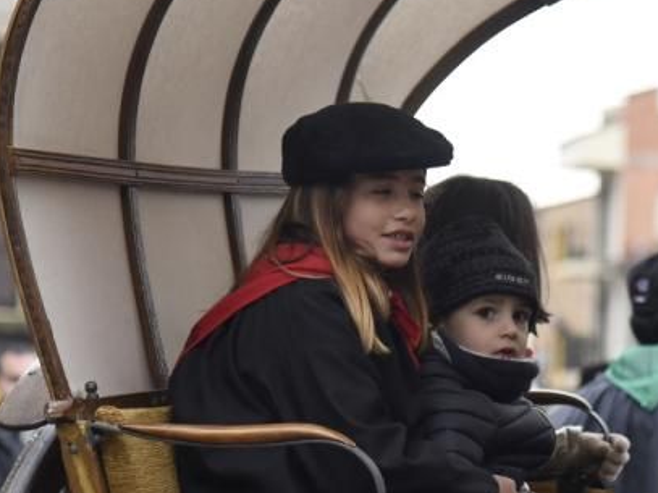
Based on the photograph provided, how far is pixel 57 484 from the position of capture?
6613mm

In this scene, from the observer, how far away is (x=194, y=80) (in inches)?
280

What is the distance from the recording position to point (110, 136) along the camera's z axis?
672 centimetres

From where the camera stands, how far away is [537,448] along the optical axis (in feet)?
20.7

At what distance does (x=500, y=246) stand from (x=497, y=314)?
0.24 meters

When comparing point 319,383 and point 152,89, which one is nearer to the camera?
point 319,383

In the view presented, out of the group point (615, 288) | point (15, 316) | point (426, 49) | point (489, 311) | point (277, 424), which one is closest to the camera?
point (277, 424)

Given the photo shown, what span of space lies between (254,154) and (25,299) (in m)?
1.57

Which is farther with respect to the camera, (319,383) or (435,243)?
(435,243)

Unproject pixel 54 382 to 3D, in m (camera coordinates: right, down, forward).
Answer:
(-0.68, 0.33, 6.10)

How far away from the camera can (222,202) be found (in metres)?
7.50

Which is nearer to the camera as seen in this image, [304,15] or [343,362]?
[343,362]

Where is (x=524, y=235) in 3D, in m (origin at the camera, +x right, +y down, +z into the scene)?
(0.59, -0.03, 7.39)

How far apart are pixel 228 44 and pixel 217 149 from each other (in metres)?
0.35

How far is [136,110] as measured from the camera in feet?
22.3

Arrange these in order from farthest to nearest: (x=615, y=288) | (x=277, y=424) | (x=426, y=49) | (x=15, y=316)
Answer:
(x=615, y=288)
(x=15, y=316)
(x=426, y=49)
(x=277, y=424)

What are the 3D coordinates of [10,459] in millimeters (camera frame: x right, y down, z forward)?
(-1253, 840, 9777)

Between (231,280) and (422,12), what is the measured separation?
1082mm

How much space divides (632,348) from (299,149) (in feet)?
9.03

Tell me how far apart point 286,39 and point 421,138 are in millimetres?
1487

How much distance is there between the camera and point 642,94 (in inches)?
2902

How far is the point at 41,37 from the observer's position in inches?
244

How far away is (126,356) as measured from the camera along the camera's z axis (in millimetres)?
6678
